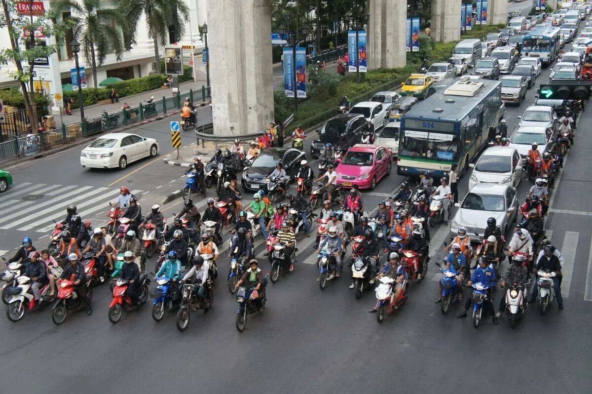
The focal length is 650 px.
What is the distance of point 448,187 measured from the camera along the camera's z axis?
21297 mm

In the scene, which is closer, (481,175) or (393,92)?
(481,175)

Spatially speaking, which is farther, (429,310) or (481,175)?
(481,175)

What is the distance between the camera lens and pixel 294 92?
121 ft

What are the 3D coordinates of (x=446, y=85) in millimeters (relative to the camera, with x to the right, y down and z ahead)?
(7862, -5829, 33906)

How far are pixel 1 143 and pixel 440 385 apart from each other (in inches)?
990

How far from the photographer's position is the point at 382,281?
14086 mm

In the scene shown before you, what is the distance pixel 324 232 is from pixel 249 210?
3226 millimetres

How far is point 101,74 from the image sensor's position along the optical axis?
174 feet

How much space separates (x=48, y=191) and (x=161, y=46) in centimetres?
3636

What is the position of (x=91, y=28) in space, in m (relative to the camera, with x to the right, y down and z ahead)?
(-12.99, -10.64, 41.19)

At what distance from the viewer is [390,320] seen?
14289 millimetres

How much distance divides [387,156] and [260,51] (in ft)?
33.3

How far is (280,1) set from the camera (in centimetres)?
6306

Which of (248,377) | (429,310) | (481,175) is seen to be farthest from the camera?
(481,175)

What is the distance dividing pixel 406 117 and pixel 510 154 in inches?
159

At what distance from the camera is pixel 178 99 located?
43.1 meters

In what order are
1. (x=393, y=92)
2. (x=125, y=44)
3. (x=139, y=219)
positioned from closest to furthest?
(x=139, y=219) < (x=393, y=92) < (x=125, y=44)

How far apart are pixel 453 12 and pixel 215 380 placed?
65.3 meters

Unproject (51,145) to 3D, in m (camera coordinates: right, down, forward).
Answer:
(-12.31, -2.59, 32.66)

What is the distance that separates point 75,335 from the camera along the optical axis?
1389cm

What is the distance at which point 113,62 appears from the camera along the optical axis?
53.4 m

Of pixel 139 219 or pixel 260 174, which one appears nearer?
pixel 139 219
